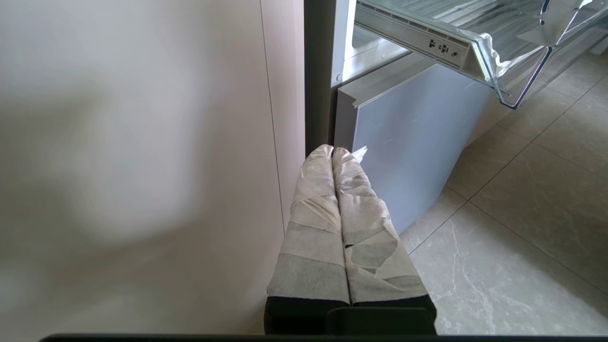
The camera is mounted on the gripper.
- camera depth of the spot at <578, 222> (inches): 49.8
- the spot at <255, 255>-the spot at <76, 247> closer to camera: spot at <76, 247>
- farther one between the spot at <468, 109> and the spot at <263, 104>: spot at <468, 109>
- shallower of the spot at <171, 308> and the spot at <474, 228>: spot at <171, 308>
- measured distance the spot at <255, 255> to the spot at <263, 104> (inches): 15.5
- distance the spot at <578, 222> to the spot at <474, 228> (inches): 17.2
